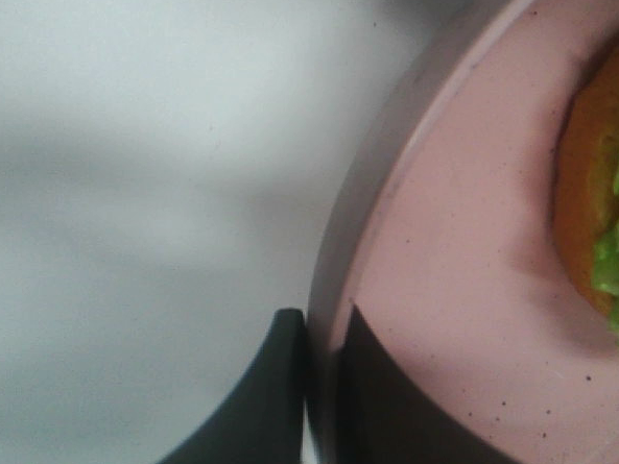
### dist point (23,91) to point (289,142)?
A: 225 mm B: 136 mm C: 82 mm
C

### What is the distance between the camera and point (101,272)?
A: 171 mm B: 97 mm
A

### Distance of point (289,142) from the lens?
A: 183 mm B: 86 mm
A

